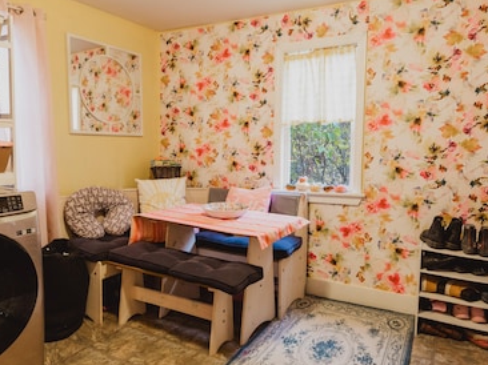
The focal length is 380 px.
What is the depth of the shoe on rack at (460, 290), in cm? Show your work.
Opposite edges: (444, 286), (480, 295)
Physical size ≈ 23.6 cm
Size in the image = √((480 - 444)² + (295 - 286)²) = 37 px
Distance from the camera = focal length × physical size / size in the image = 380 × 23.6 / 37 = 242.4 cm
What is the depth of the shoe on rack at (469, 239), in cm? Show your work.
Opposite edges: (469, 223), (469, 254)
Physical size ≈ 19.5 cm
Size in the image = 254 - 223 = 31 px
Distance from the camera = focal length × physical size / size in the image = 380 × 19.5 / 31 = 239.0 cm
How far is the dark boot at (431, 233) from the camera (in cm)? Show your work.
Opposite edges: (435, 216), (435, 248)
Physical size ≈ 21.8 cm
Size in the image = 248 - 216 = 32 px
Distance from the camera = focal length × physical size / size in the image = 380 × 21.8 / 32 = 258.9 cm
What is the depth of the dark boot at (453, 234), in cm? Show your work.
Opposite edges: (455, 217), (452, 250)
Physical size ≈ 21.6 cm
Size in the image = √((455 - 452)² + (250 - 217)²) = 33 px
Distance from the camera = focal length × physical size / size in the image = 380 × 21.6 / 33 = 248.7 cm
